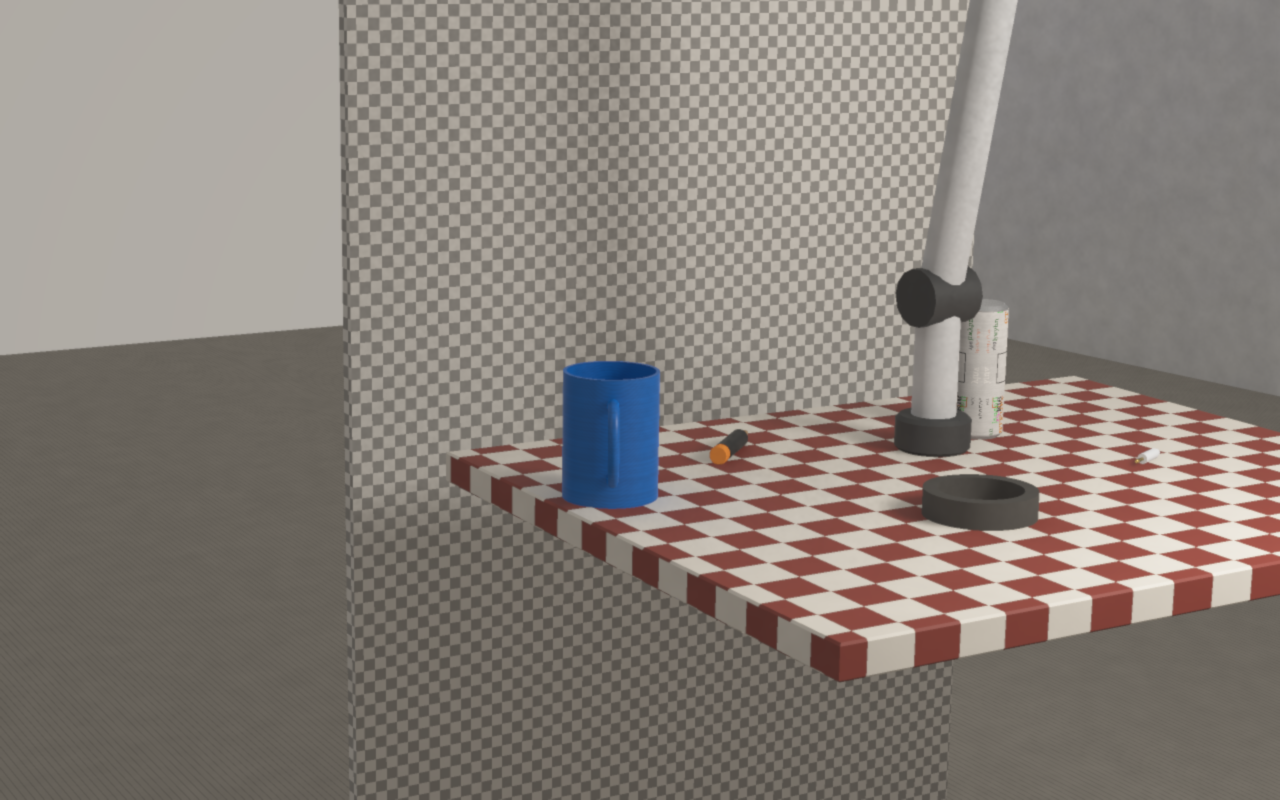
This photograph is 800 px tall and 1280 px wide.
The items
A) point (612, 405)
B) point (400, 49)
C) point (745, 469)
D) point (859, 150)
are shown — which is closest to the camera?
point (612, 405)

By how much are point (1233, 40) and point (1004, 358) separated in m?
3.94

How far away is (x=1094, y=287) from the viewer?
630.5 cm

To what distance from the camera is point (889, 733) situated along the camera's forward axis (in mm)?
2743

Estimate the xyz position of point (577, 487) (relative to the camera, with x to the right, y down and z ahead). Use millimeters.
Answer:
(-54, 76, 1932)

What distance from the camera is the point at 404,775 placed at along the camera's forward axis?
2397mm

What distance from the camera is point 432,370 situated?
7.606 ft

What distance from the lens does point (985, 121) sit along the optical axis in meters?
2.04

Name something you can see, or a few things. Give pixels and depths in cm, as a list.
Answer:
- mug (610, 434): 187.5 cm

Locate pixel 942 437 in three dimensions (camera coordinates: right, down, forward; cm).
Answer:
(28.9, 3.6, 211.8)

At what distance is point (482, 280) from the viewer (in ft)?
7.64

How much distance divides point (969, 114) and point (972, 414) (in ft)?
1.04

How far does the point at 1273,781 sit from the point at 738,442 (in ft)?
4.90

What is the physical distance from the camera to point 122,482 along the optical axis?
4.80 meters

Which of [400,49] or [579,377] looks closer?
[579,377]

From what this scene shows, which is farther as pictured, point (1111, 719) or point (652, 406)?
point (1111, 719)

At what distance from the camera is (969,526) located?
1.88m

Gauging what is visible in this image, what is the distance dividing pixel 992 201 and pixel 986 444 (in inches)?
176.84
